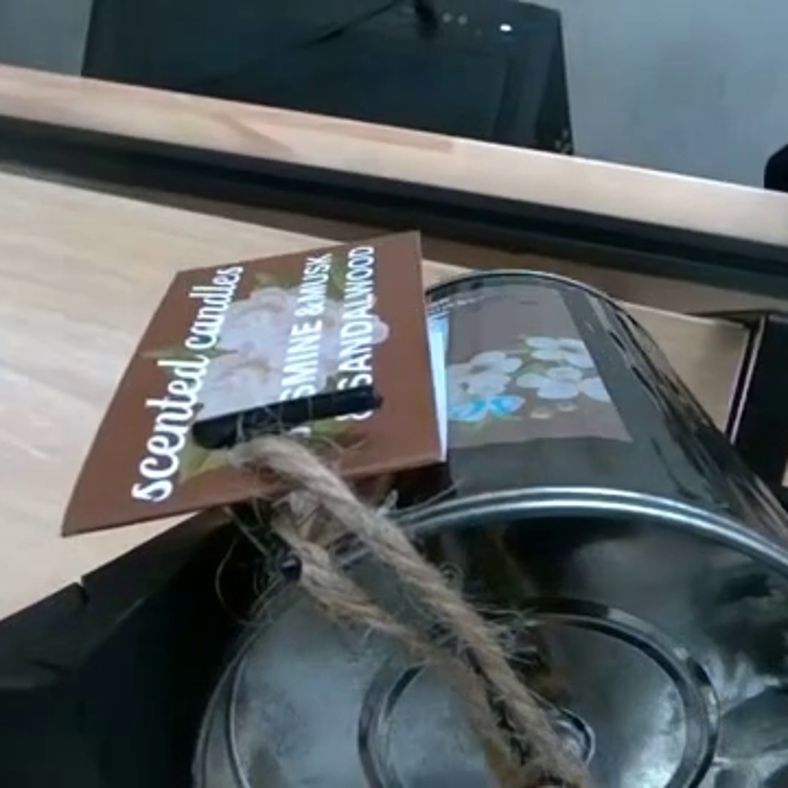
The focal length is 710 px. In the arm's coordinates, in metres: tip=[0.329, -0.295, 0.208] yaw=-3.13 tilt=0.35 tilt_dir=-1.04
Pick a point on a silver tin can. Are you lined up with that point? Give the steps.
Silver tin can: at (624, 550)
Going straight down, the gripper lands at: (531, 515)
Offset right in the image ≈ 0.012 m
Offset up in the image ≈ 0.006 m (measured in the arm's xy plane; from this camera angle, the point appears below the landing spot)
Image right, in the arm's axes = (cos(yaw), sin(yaw)) = (cos(-3.13), sin(-3.13)) = (-1.000, -0.012)
Image up, in the arm's axes = (-sin(yaw), cos(yaw)) = (0.012, -1.000)
Move = offset right × image right + offset up × image up = 0.012 × (-1.000, -0.012) + 0.006 × (0.012, -1.000) = (-0.012, -0.006) m
Goal = tip + move = (0.329, -0.295) + (-0.012, -0.006) = (0.317, -0.301) m
Length of the move = √((-0.012)² + (-0.006)²) = 0.013 m
Lined up (within 0.02 m)? 0.013 < 0.02, so yes
